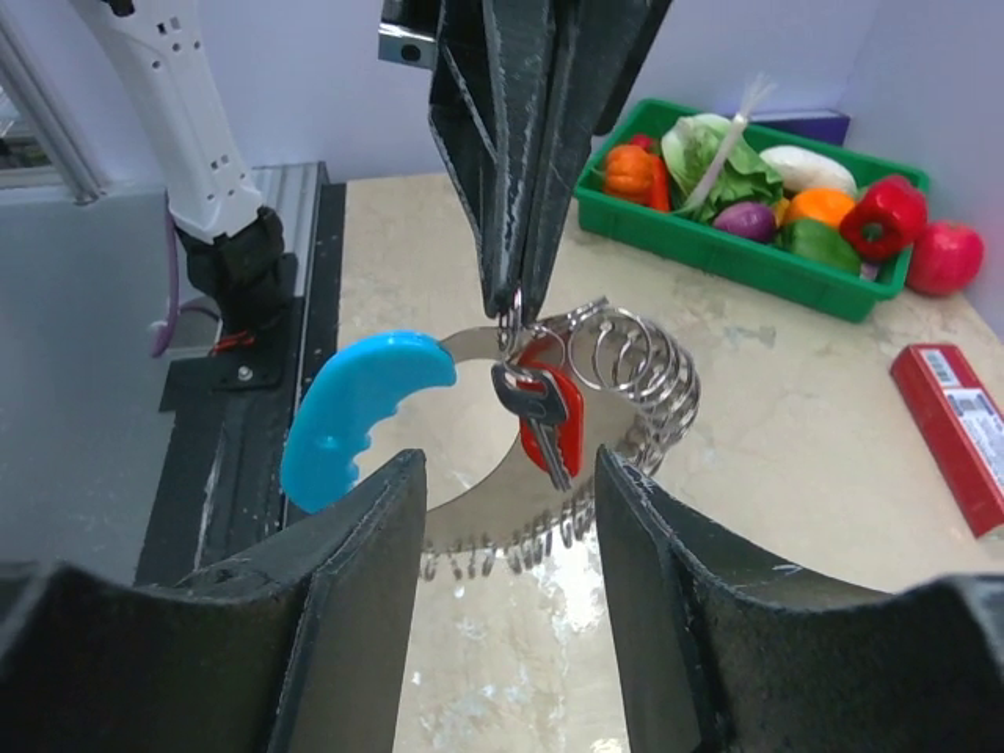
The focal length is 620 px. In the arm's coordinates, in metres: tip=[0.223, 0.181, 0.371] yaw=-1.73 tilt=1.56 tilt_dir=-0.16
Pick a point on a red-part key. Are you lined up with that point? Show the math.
Red-part key: pixel (570, 432)
Spot straight below the gripper: (514, 738)
Error right in the picture ~ 0.018 m
Error up in the picture ~ 0.023 m
Picture right, in the arm's axes = (cos(yaw), sin(yaw)) = (cos(-1.73), sin(-1.73)) = (-0.159, -0.987)
Picture up, in the arm's axes = (-sin(yaw), cos(yaw)) = (0.987, -0.159)
Move = error right * picture right + error up * picture up = 0.018 * (-0.159, -0.987) + 0.023 * (0.987, -0.159) = (0.020, -0.021) m
New position = tip + move = (0.223, 0.181) + (0.020, -0.021) = (0.243, 0.160) m
Length of the move = sqrt(0.020**2 + (-0.021)**2) = 0.029 m
Lined up (within 0.02 m)? 0.029 >= 0.02, so no
